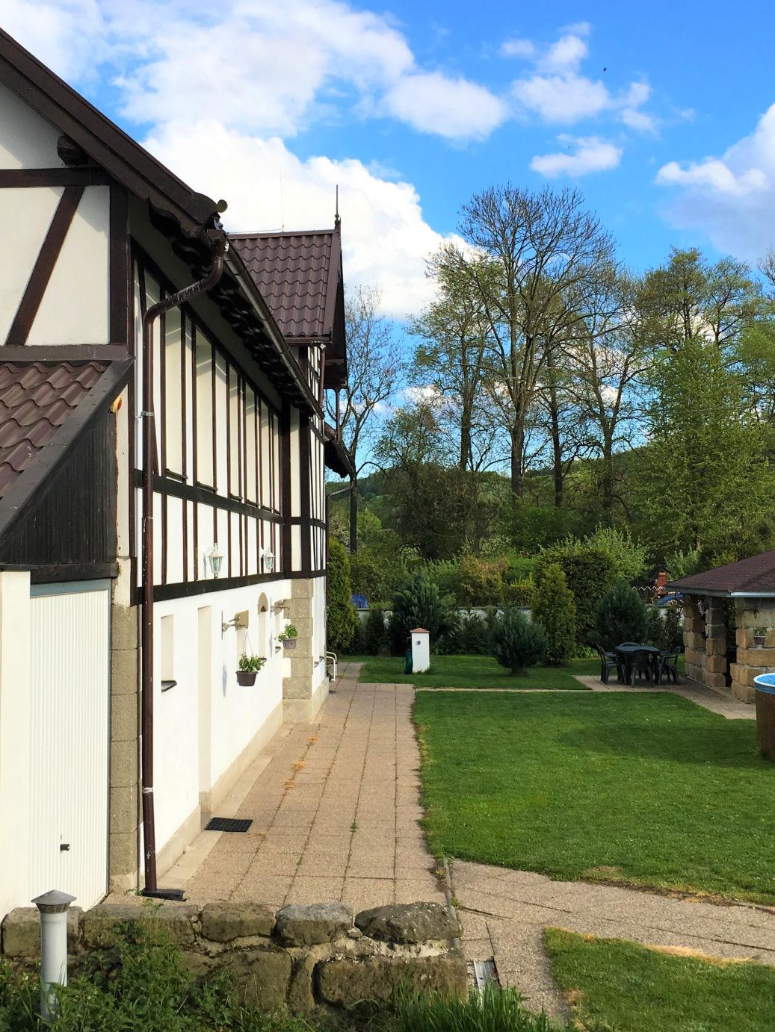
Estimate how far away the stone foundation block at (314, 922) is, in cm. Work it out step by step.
Edge pixels: (274, 927), (352, 923)
Physical span ≈ 36.6 cm
Apparent span = √((352 − 274)² + (927 − 923)²) = 78 px
Focal length ≈ 1090 px
Distance = focal length × physical span ÷ apparent span = 1090 × 36.6 ÷ 78 = 511.5 cm
